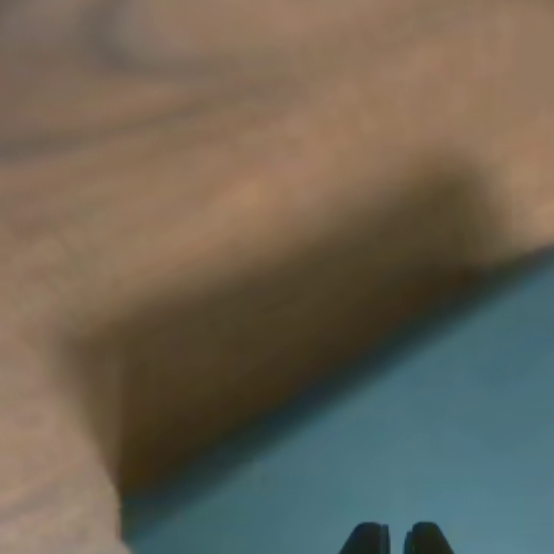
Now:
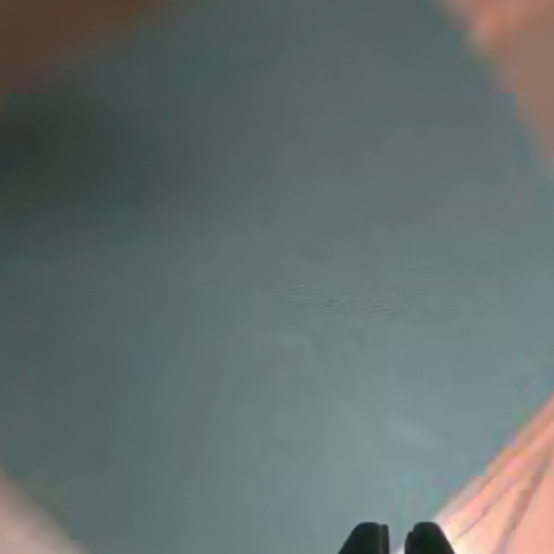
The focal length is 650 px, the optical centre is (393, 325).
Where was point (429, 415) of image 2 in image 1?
out of view
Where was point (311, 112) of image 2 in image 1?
[542, 425]
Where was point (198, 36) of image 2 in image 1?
[461, 361]
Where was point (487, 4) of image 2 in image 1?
out of view
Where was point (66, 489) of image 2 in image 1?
out of view
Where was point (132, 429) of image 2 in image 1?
out of view
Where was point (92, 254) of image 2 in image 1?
out of view
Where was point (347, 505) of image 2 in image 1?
out of view
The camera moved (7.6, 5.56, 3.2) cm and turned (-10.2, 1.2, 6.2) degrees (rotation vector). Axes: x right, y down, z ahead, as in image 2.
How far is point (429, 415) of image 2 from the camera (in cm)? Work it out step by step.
In image 1: out of view, so can't triangulate
Estimated depth ≈ 22.3 cm
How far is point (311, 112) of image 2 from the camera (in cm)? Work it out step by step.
In image 1: (542, 425)
Lens distortion: small
With the camera's turn undone = (542, 425) rotated by (10.2, -1.2, -6.2) degrees = (530, 293)
Disparity in x = 530 − 311 = 219 px
Pixels from centre = 530 − 393 = 137 px
Depth = (focal length × move right − pixels from centre × move ahead) / disparity = (650 × 7.6 − 137 × 3.2) / 219 = (4940 − 438.4) / 219 = 4501.6 / 219 = 20.6 cm
